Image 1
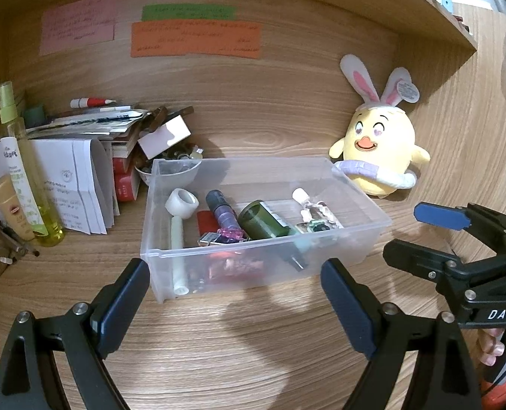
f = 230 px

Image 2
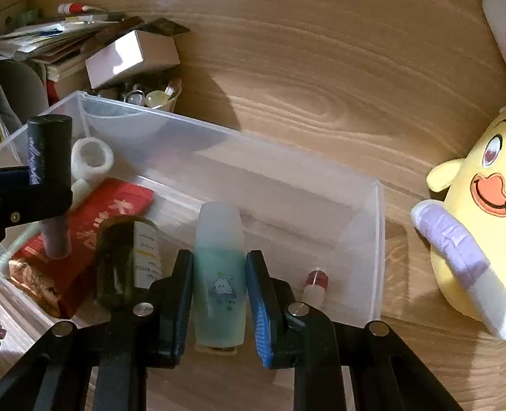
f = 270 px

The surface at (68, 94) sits 0.212 m from the camera.
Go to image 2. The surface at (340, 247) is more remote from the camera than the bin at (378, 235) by 0.059 m.
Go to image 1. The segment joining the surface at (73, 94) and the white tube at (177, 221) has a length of 0.288 m.
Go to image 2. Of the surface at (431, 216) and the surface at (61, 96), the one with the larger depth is the surface at (61, 96).
